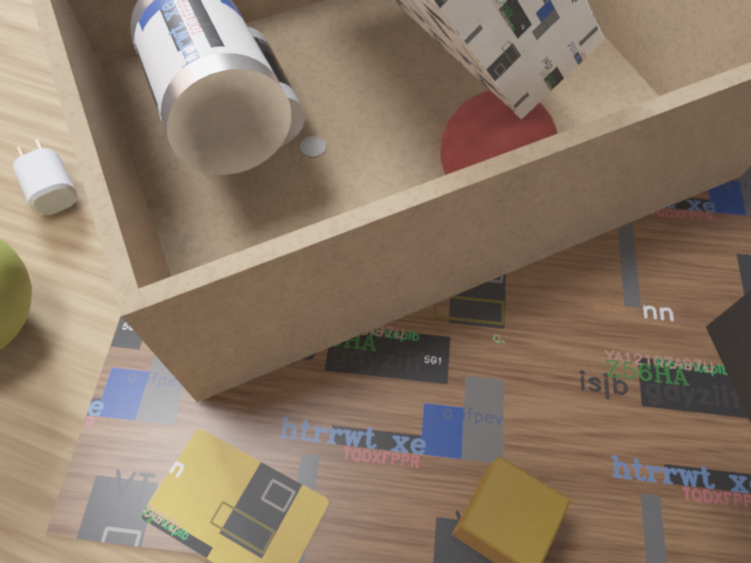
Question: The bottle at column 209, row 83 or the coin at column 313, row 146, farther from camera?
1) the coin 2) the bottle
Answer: 1)

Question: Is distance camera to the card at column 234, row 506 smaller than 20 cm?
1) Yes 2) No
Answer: 2)

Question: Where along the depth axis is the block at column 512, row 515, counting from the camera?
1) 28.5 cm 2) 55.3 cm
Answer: 1)

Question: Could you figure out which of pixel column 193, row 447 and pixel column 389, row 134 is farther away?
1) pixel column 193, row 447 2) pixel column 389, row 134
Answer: 2)

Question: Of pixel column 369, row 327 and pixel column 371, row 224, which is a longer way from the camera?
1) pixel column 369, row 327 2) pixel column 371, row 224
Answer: 1)

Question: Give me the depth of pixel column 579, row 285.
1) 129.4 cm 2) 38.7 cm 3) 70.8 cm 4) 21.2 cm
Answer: 2)

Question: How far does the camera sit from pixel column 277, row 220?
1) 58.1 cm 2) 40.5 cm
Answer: 2)

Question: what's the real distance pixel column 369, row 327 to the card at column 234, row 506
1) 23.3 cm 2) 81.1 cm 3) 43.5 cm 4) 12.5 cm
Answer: 4)

